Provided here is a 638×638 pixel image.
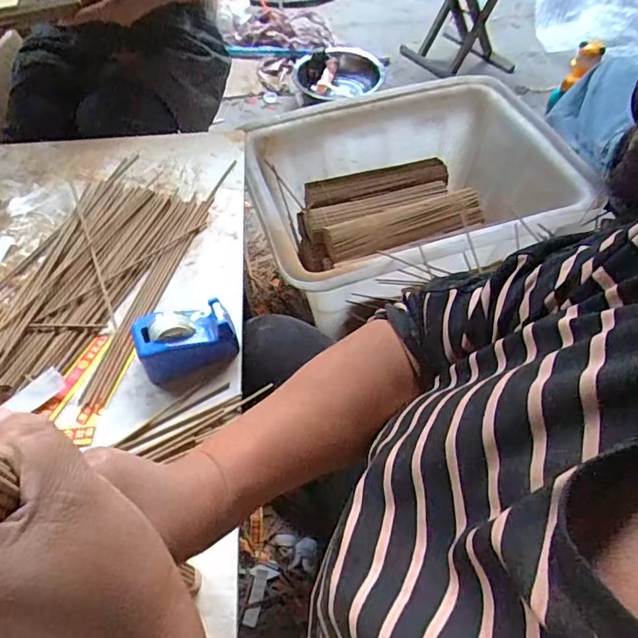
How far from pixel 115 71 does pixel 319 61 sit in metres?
0.821

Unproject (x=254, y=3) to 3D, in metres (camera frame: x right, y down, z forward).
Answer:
(-0.230, -1.128, 1.840)

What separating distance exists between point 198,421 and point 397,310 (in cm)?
25.3

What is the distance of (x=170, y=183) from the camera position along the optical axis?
718 millimetres

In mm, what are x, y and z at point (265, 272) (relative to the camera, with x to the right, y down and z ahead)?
(-120, -106, 1165)

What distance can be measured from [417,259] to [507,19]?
147.6cm

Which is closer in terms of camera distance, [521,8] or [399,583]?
[399,583]

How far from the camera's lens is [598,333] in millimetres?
216

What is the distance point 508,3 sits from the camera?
5.726 ft

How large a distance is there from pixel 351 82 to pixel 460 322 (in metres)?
1.425

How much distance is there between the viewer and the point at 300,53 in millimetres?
1619

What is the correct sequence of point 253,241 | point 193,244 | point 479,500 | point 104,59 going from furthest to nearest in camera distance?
1. point 253,241
2. point 104,59
3. point 193,244
4. point 479,500

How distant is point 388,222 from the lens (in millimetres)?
1001

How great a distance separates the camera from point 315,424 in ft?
1.036

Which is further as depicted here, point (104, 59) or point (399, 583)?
point (104, 59)

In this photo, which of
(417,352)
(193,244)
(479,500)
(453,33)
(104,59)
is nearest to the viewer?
(479,500)

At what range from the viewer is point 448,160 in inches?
43.70

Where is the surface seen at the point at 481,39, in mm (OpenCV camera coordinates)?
(500, -858, 1581)

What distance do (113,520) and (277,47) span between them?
1767mm

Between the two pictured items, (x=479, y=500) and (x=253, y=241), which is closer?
(x=479, y=500)

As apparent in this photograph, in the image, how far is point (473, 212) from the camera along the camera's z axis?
3.317ft

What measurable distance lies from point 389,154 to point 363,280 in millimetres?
427

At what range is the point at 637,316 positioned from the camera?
0.208 m
